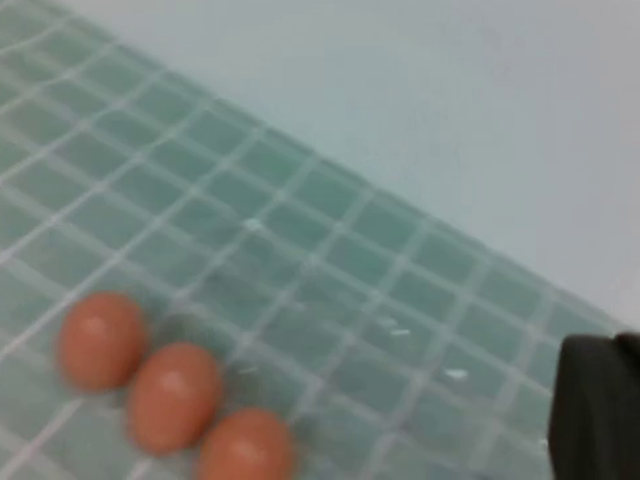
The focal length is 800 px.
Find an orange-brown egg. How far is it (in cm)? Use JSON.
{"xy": [247, 447], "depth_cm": 35.7}
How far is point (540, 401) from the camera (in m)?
0.47
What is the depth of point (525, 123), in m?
0.48
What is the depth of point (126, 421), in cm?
39.4
